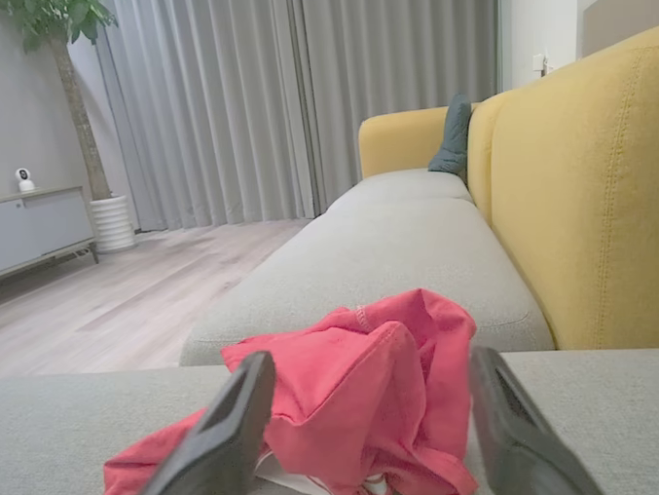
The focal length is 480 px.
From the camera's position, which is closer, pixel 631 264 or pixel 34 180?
pixel 631 264

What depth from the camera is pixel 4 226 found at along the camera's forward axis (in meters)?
2.534

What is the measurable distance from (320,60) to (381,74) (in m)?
0.447

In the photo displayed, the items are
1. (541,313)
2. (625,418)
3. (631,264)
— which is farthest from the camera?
(541,313)

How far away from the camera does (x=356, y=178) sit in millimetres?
3840

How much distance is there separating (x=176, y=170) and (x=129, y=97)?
24.48 inches

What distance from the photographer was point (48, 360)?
1.643m

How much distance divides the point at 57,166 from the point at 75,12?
94.8 centimetres

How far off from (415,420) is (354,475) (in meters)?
0.044

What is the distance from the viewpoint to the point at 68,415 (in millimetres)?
443

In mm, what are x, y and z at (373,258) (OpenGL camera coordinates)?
(82, -21, -899)

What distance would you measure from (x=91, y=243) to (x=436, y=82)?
257.1 centimetres

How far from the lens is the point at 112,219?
11.350ft

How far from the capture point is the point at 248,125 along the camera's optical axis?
3.900 m

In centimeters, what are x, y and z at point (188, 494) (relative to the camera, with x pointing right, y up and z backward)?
(-2.2, -3.8, -7.1)

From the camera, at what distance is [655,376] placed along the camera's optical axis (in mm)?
370

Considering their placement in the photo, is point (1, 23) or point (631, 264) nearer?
point (631, 264)

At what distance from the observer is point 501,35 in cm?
325.6

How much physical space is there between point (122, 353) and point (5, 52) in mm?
2510

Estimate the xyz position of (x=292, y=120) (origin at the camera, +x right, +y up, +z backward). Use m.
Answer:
(-0.266, 0.928, -3.791)

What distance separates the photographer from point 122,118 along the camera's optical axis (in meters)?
4.097

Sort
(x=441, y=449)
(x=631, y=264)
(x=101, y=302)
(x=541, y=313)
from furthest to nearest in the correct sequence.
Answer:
(x=101, y=302) > (x=541, y=313) > (x=631, y=264) > (x=441, y=449)

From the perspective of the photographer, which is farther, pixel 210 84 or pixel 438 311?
pixel 210 84
